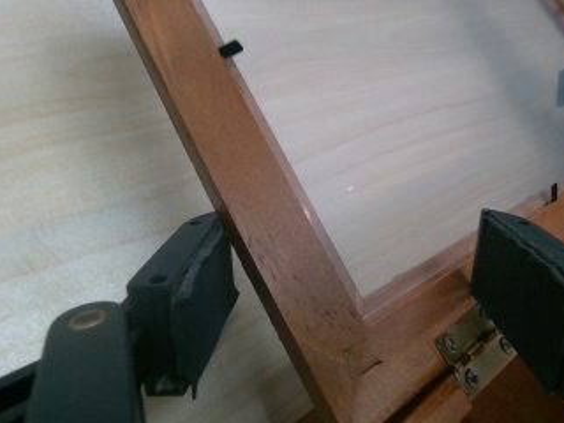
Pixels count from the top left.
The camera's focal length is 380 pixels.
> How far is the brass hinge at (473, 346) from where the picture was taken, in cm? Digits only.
7.9
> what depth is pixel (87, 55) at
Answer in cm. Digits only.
14.2
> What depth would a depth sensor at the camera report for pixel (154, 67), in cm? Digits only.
8.9
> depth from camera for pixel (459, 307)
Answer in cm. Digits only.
8.4
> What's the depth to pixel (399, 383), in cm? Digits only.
7.1
